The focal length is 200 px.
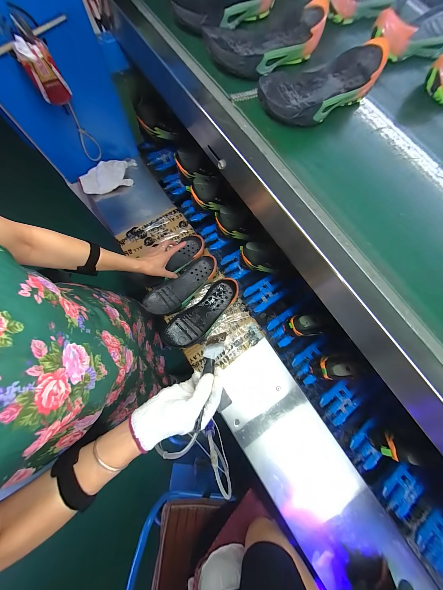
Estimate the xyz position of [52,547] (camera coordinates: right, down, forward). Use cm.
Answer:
(-104.9, 156.1, 130.1)

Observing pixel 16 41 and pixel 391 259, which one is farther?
pixel 16 41

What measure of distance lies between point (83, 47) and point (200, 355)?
876 millimetres

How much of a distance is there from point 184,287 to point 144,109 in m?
0.687

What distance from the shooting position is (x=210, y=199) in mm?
686

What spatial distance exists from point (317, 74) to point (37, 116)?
0.745 m

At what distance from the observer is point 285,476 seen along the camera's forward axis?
1074 mm

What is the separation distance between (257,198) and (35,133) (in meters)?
0.725

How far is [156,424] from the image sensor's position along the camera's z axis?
0.317 meters

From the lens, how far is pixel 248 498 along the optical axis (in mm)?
697

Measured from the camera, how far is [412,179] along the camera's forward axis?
0.335m

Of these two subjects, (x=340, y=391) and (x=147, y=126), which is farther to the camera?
(x=147, y=126)

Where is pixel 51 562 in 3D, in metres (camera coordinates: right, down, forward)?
(-1.008, 1.587, 1.250)

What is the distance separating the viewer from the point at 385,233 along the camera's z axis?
303 millimetres

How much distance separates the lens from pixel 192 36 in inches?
15.94

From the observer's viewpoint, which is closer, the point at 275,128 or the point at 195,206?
the point at 275,128

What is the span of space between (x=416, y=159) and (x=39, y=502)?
79.4 cm

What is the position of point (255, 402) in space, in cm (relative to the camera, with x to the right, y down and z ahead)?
(17.4, 54.3, 102.2)

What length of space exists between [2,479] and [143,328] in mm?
488

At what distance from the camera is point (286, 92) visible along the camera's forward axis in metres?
0.351

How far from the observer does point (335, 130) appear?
0.361 m

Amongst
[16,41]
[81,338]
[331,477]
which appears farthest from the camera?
[331,477]

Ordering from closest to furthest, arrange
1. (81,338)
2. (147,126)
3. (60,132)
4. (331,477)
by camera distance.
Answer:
(81,338)
(60,132)
(147,126)
(331,477)
